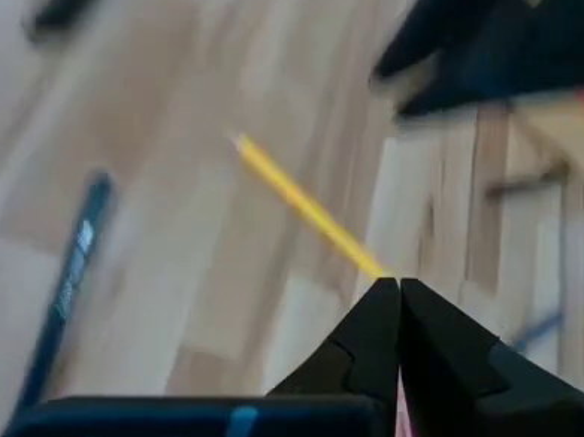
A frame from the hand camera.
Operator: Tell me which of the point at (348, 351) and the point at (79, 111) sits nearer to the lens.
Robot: That would be the point at (348, 351).
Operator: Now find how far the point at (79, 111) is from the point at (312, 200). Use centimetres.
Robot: Straight line: 12.1 centimetres.
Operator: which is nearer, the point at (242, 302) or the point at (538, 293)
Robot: Should be the point at (242, 302).
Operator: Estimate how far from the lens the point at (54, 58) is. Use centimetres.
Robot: I'd say 22.1 centimetres.
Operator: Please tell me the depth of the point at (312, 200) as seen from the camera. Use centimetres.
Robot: I'd estimate 27.6 centimetres.
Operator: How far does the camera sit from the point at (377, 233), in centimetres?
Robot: About 29.6 centimetres from the camera.
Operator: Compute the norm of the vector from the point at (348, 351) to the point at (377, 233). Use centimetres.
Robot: About 23.2 centimetres.
